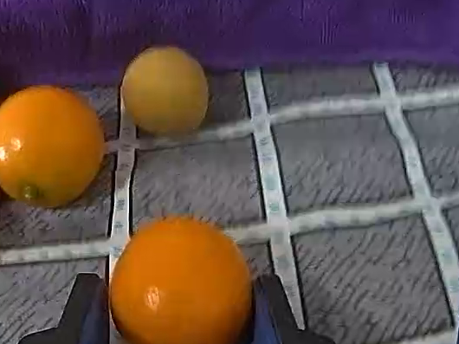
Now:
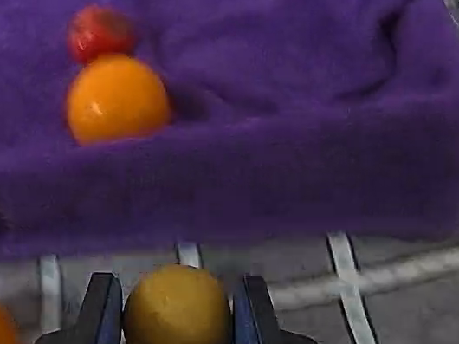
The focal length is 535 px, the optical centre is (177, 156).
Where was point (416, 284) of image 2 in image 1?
[448, 107]
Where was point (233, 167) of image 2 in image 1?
out of view
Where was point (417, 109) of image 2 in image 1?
out of view
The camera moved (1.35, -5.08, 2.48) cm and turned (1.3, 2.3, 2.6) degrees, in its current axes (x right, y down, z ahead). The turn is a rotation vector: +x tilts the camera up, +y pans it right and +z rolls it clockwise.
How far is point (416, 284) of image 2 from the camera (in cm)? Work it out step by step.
In image 1: (448, 107)
Lens distortion: too large to triangulate
Estimated depth ≈ 13.1 cm
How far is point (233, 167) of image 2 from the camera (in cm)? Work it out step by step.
In image 1: out of view, so can't triangulate
Estimated depth ≈ 13.4 cm
